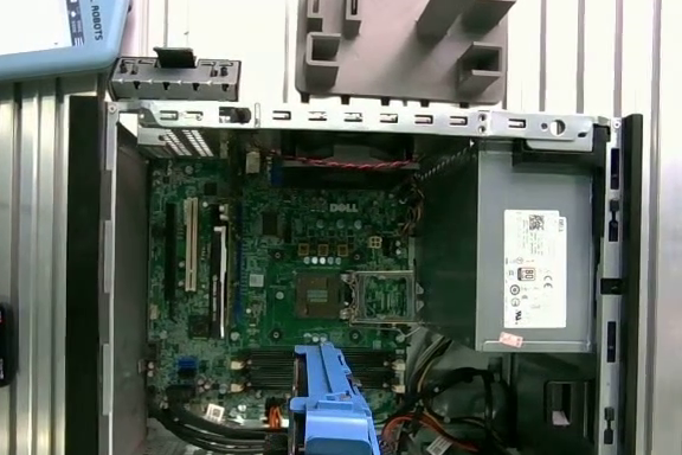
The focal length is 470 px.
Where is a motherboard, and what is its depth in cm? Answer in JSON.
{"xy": [268, 266], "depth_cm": 44.1}
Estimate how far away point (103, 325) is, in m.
0.287
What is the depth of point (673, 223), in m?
0.472
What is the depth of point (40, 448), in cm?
45.1
